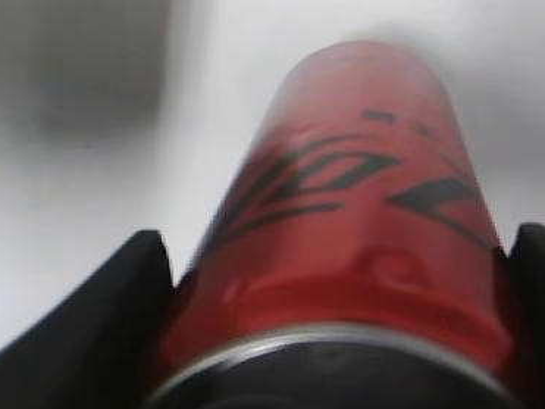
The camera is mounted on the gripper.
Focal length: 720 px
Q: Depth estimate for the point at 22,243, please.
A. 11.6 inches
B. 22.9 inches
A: A
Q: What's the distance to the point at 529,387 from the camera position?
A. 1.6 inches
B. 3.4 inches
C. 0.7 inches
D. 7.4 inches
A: B
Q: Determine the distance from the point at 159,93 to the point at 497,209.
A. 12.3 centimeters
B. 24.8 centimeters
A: A
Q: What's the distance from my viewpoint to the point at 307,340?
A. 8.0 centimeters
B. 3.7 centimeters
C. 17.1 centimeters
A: A
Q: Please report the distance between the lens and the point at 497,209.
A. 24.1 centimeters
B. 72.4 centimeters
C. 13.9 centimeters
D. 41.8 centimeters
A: A
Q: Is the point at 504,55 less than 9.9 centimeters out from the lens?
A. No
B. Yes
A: A
